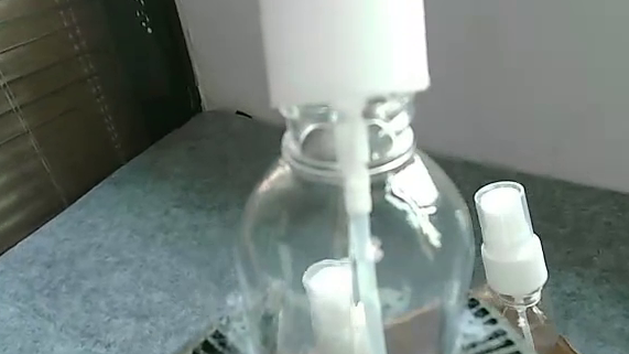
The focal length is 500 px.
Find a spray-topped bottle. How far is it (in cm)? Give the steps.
Position in the image: (511, 248)
Endpoints: (486, 274), (545, 264)
Size in the image = sqrt((545 - 486)**2 + (274 - 264)**2) = 60 px
Actual size ~ 2.3 cm
Distance from the camera = focal length * actual size / size in the image = 500 * 2.3 / 60 = 19.2 cm
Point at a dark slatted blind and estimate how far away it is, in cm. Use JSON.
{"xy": [44, 122], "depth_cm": 49.3}
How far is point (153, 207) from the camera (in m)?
0.475
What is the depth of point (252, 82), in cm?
53.7
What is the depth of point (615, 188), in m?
0.400
